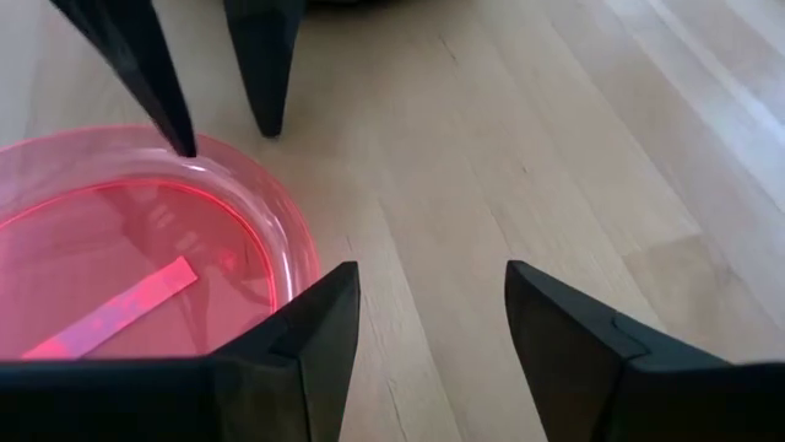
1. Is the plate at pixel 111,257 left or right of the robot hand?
left
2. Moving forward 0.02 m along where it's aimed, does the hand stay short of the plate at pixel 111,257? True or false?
true
